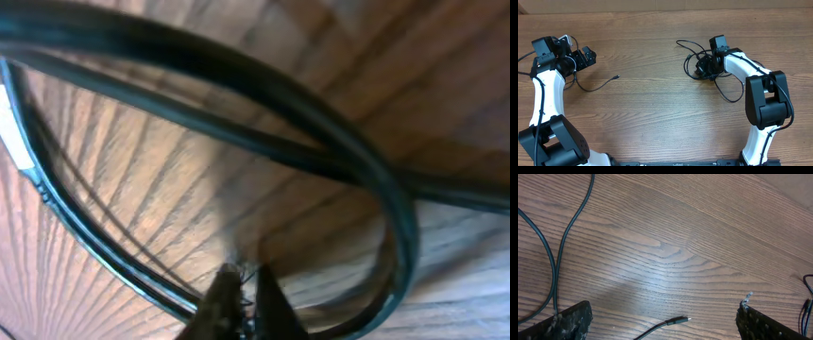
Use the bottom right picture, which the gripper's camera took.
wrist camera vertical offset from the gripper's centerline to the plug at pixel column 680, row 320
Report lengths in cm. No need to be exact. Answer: About 13 cm down.
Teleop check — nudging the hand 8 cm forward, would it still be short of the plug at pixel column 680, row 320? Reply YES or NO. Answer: YES
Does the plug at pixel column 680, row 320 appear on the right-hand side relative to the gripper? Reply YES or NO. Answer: YES
